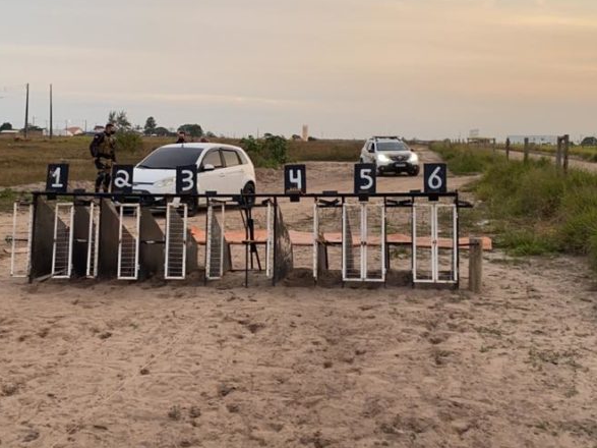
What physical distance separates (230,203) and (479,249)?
3308 millimetres

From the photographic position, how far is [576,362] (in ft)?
20.7

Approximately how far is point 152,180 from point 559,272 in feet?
27.9

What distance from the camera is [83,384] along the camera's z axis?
5.75 meters

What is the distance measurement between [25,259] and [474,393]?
7665mm

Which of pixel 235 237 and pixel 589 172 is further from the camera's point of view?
pixel 589 172

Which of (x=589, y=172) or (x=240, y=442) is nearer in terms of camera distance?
(x=240, y=442)

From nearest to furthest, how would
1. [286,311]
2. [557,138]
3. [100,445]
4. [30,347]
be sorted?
[100,445] < [30,347] < [286,311] < [557,138]

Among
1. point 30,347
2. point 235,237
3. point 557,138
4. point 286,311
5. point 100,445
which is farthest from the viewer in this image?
point 557,138

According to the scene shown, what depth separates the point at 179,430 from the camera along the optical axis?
4856 millimetres

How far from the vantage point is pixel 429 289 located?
908cm

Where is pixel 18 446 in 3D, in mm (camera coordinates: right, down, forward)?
(-1524, 1210, 4638)

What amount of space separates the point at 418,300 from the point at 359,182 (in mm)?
1481

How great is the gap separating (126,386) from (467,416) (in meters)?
2.22

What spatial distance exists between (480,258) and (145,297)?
11.5 feet

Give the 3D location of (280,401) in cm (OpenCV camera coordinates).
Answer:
(-12, 111, 537)

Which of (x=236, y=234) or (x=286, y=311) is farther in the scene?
(x=236, y=234)

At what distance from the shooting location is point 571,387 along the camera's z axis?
572cm

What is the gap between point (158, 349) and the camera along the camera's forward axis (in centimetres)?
663

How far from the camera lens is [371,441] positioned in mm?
4710

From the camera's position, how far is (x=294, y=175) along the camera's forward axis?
9.19m

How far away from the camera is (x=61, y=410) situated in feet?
17.1

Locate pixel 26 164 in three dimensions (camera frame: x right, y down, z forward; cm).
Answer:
(-1135, -249, 3555)
